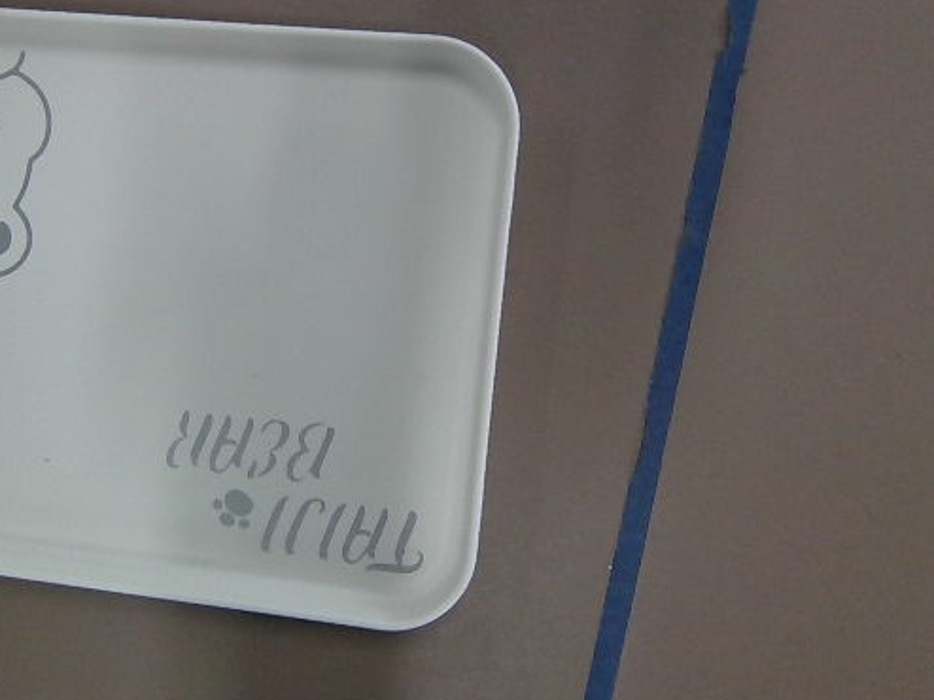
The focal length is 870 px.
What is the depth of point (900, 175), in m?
0.31
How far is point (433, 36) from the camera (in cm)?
32.1
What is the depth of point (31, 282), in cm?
35.1
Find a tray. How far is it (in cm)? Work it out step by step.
Location: (125, 299)
Edge pixels: (100, 586), (136, 20)
Size in pixels = sqrt((136 - 100)^2 + (586 - 20)^2) = 567 px
True size: about 22.3 cm
Distance = focal length * true size / size in pixels = 870 * 22.3 / 567 = 34.2 cm
